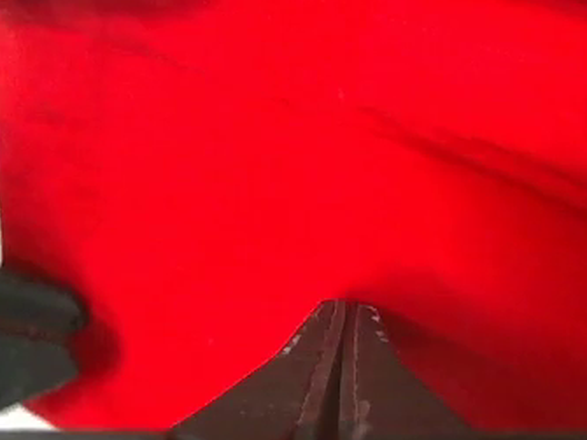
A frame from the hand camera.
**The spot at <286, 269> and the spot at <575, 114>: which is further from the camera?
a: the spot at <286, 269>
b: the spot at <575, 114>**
a

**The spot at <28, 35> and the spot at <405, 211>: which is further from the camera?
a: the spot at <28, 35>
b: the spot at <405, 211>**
a

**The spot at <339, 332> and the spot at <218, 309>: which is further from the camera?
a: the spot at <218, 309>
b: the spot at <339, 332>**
a

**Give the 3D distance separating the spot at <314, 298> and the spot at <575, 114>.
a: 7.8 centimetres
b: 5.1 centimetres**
a

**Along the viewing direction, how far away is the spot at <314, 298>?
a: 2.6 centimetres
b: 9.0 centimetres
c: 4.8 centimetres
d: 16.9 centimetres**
d

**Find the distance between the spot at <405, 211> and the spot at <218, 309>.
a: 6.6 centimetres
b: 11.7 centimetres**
a

